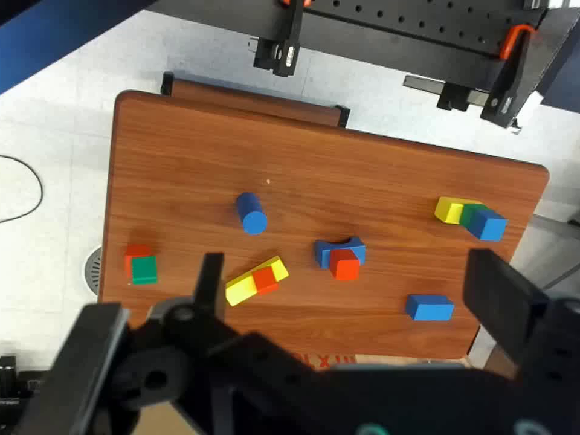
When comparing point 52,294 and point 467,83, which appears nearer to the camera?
point 467,83

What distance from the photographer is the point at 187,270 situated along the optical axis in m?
0.585

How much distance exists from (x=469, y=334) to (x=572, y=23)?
0.468 m

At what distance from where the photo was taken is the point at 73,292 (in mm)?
1365

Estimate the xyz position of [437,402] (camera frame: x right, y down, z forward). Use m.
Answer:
(0.029, 0.036, 0.088)

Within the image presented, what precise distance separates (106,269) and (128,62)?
0.757 metres

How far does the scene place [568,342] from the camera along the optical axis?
0.098 metres

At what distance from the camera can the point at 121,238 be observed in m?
0.546

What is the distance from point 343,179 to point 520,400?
0.507 m

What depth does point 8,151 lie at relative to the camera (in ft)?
3.766

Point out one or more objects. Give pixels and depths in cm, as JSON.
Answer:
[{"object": "orange block", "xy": [134, 252], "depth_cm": 54.9}]

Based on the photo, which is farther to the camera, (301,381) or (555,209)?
(555,209)

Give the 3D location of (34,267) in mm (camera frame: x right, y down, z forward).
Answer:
(-766, 152, 1298)

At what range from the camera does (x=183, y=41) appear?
1.136 metres

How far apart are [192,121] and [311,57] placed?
2.652ft

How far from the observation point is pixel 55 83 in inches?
43.61

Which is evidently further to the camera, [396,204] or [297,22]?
[396,204]

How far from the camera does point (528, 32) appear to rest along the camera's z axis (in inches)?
20.69
